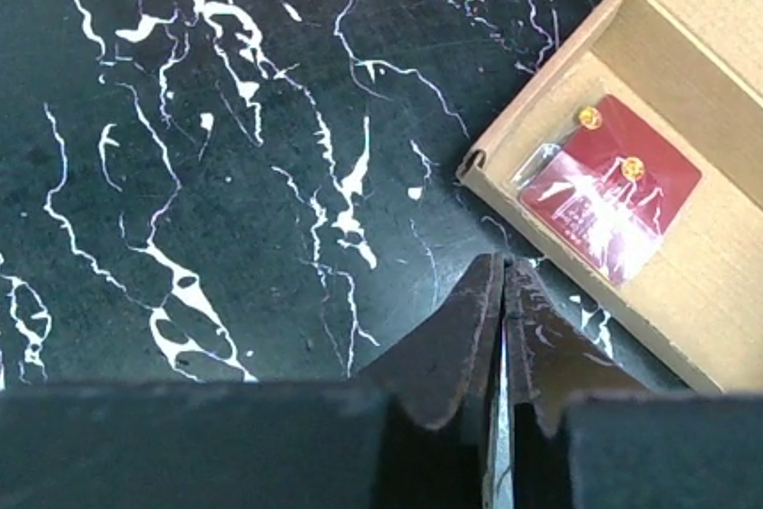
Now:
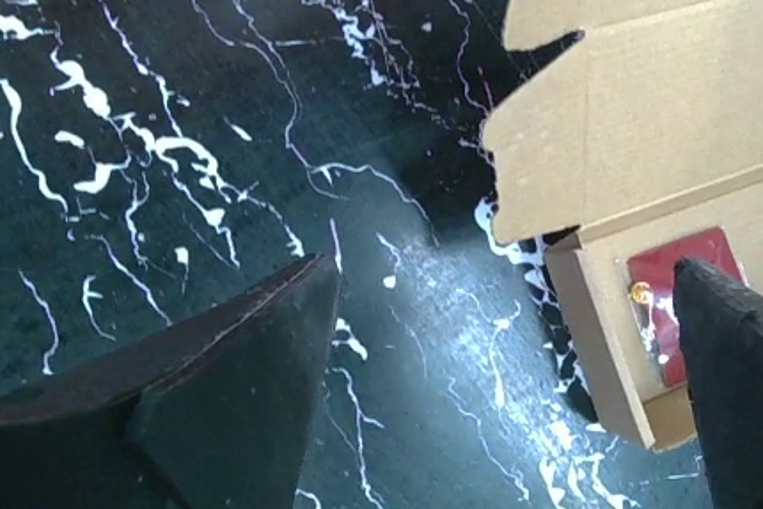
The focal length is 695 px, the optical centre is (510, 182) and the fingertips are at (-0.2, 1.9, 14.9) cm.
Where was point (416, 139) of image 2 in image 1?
[470, 52]
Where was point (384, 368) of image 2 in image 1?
[391, 282]
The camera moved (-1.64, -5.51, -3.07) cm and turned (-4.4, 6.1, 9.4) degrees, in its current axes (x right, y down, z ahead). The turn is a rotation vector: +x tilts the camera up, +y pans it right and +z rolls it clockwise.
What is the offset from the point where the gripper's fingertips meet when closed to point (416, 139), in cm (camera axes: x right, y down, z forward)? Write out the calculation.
In image 1: (470, 52)
Lens distortion: small
Corrected for the turn = (470, 52) rotated by (4.4, -6.1, -9.4) degrees = (368, 9)
Parallax in y = 9 - 139 = -130 px
Pixels from centre = 9 - 182 = -173 px
Depth = (focal length · move down - pixels from centre · move ahead) / parallax = (695 · (-5.51) - (-173) · (-3.07)) / (-130) = (-3829.45 - 531.11) / (-130) = -4360.56 / (-130) = 33.5 cm
Right of the camera = (x - centre x) · depth / focal length = (416 - 510) · 33.5 / 695 = -4.5 cm
Down from the camera = (y - centre y) · depth / focal length = (139 - 182) · 33.5 / 695 = -2.1 cm
From the fingertips = (right, down, depth) - fingertips = (-4.5, -2.1, 33.5) - (-0.2, 1.9, 14.9) = (-4.3, -4.0, 18.6) cm
Between the fingers? no
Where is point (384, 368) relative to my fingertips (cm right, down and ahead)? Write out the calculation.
In image 1: (391, 282)
Lens distortion: small
Corrected for the turn = (391, 282) rotated by (4.4, -6.1, -9.4) degrees = (329, 254)
Parallax in y = 254 - 368 = -114 px
Pixels from centre = 254 - 182 = 72 px
Depth = (focal length · move down - pixels from centre · move ahead) / parallax = (695 · (-5.51) - 72 · (-3.07)) / (-114) = (-3829.45 - (-221.04)) / (-114) = -3608.41 / (-114) = 31.7 cm
Right of the camera = (x - centre x) · depth / focal length = (384 - 510) · 31.7 / 695 = -5.7 cm
Down from the camera = (y - centre y) · depth / focal length = (368 - 182) · 31.7 / 695 = 8.5 cm
From the fingertips = (right, down, depth) - fingertips = (-5.7, 8.5, 31.7) - (-0.2, 1.9, 14.9) = (-5.5, 6.6, 16.8) cm
Between the fingers? no
